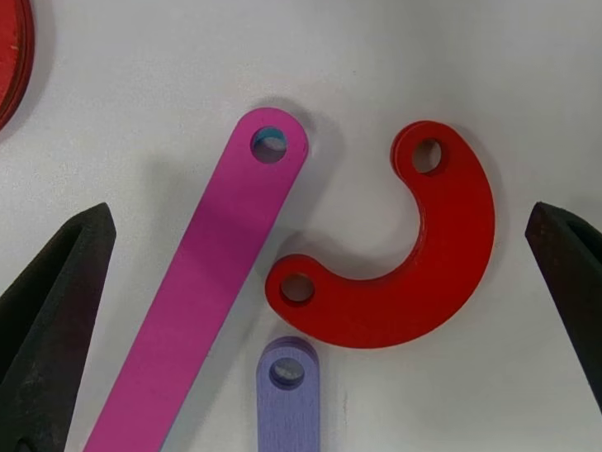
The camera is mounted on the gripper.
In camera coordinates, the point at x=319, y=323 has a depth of 149 millimetres.
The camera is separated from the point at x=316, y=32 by 146 millimetres.
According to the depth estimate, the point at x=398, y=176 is 146 millimetres from the camera.
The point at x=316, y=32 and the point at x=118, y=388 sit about 114 millimetres from each other.
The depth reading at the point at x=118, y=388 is 150 millimetres.
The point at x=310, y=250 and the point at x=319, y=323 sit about 21 millimetres from each other.
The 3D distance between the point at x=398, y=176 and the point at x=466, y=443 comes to 83 millimetres.
